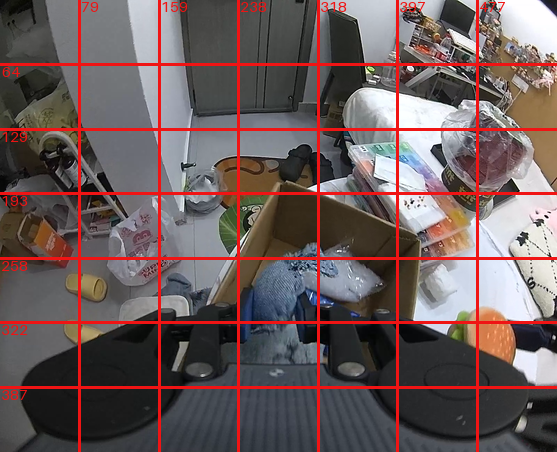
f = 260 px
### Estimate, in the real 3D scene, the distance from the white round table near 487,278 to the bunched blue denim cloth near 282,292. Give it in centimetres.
~40.4 centimeters.

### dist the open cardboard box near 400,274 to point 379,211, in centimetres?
~12.3 centimeters.

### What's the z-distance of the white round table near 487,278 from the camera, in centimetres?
~32.2 centimeters.

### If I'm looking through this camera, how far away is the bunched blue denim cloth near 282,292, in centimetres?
~13.6 centimeters.

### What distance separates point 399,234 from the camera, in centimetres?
~23.7 centimeters.

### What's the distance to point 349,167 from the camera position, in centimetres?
~145.4 centimeters.

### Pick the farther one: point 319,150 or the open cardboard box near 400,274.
Point 319,150.

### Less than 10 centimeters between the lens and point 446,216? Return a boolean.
False

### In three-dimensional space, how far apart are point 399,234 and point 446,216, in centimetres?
~13.7 centimeters.

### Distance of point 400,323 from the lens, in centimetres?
~8.4 centimeters.

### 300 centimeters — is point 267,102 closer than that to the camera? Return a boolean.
True

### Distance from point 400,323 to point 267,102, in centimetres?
~187.9 centimeters.

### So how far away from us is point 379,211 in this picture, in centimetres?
~33.7 centimeters.

